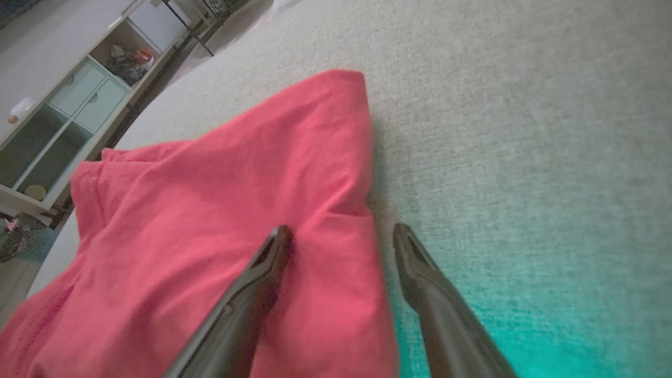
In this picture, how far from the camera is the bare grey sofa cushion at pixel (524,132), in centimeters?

I'd estimate 9.4 cm.

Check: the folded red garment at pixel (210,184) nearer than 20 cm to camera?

yes

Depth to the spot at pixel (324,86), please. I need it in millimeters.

The spot at pixel (324,86) sits about 102 mm away.

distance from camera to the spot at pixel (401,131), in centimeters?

The camera is 12.0 cm from the spot at pixel (401,131).

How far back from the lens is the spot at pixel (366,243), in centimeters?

Maybe 8.5 cm.

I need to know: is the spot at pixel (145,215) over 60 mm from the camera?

yes

